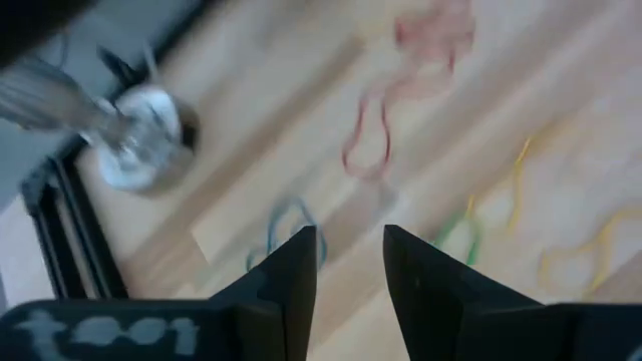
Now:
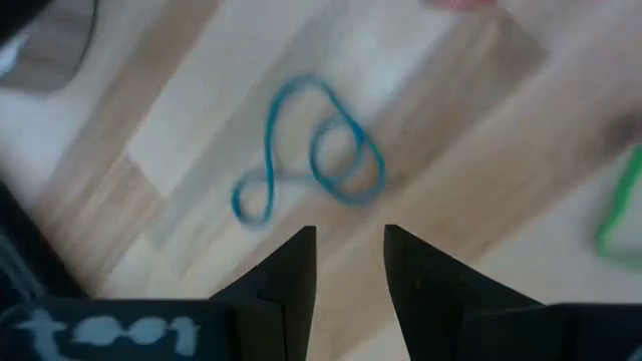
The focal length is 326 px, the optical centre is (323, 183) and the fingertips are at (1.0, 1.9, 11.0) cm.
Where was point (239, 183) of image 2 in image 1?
[250, 254]
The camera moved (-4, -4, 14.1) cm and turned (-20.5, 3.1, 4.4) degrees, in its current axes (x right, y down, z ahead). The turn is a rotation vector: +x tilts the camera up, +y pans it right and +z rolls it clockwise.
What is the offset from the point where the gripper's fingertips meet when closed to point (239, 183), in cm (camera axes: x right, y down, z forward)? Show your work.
In image 1: (250, 254)
Lens distortion: small
With the camera's turn undone = (250, 254) rotated by (20.5, -3.1, -4.4) degrees = (234, 142)
Disparity in y = 142 - 183 = -41 px
Pixels from centre = 142 - 183 = -41 px
Depth = (focal length × move down - pixels from centre × move ahead) / disparity = (326 × (-4) - (-41) × 14.1) / (-41) = (-1304 - (-578.1)) / (-41) = -725.9 / (-41) = 17.7 cm
Right of the camera = (x - centre x) × depth / focal length = (239 - 323) × 17.7 / 326 = -4.6 cm
Down from the camera = (y - centre y) × depth / focal length = (183 - 183) × 17.7 / 326 = 0.0 cm
Offset = (right, down, depth) - fingertips = (-4.6, 0.0, 17.7) - (1.0, 1.9, 11.0) = (-5.6, -1.9, 6.7) cm
Between the fingers? no
